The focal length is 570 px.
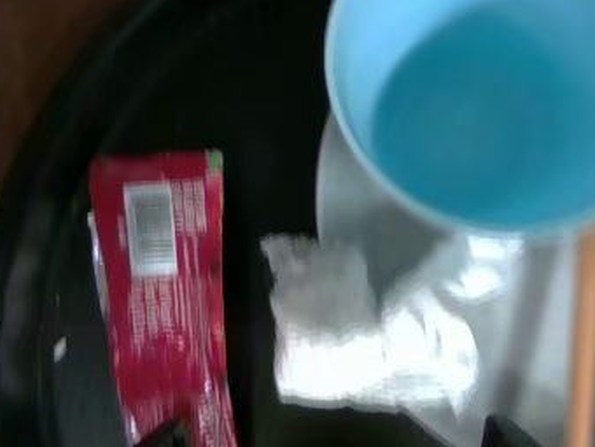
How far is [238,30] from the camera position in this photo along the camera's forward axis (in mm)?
218

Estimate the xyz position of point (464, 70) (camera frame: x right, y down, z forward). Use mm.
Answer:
(58, -52, 194)

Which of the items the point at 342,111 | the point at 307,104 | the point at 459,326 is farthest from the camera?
the point at 307,104

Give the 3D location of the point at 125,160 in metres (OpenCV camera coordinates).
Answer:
(-0.063, -0.023, 0.215)

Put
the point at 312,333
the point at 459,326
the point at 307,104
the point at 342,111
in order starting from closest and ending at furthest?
the point at 342,111 → the point at 312,333 → the point at 459,326 → the point at 307,104

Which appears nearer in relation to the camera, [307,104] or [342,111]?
[342,111]

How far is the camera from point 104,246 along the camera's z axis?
212 millimetres

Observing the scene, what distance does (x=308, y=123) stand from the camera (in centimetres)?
21.3

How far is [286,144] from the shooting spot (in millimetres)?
214

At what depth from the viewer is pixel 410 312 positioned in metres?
0.19

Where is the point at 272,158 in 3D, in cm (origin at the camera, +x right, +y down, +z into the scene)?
(-0.9, -2.4, 21.4)

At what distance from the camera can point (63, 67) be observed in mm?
232

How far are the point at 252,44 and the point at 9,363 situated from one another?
0.487ft

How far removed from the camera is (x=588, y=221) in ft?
0.36

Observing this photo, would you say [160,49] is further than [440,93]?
Yes

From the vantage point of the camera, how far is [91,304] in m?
0.22

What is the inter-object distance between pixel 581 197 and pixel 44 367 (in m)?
0.20

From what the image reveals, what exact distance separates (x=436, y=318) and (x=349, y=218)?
0.05m

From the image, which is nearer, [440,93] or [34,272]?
[440,93]

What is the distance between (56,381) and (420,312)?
14.1 centimetres

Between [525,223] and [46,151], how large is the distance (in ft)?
0.55

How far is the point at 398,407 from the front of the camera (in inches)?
7.95

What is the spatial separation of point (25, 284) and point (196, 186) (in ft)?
0.24
